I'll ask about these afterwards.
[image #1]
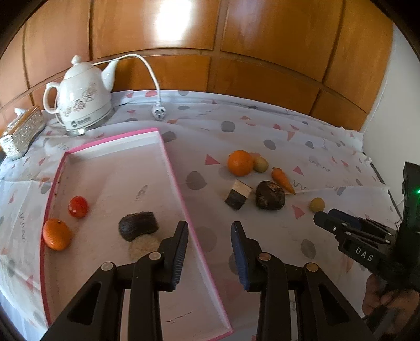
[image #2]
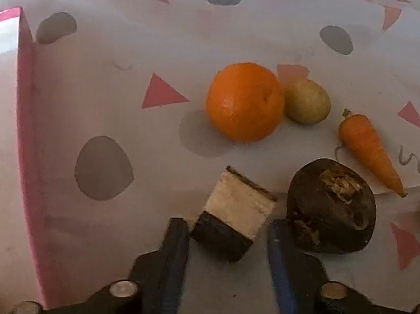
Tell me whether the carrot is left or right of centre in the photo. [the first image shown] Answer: right
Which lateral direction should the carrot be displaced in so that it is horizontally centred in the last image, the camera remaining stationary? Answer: left
